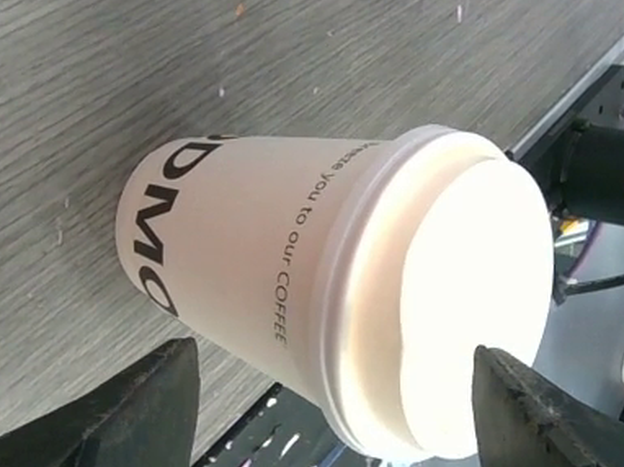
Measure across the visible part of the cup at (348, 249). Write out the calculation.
Real size: about 7.5 cm
Edge pixels: (262, 369), (438, 126)
Size in the image = sqrt((438 - 262)^2 + (369 - 126)^2) = 300 px
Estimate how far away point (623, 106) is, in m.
0.54
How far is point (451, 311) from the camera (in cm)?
16.8
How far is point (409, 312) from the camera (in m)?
0.15
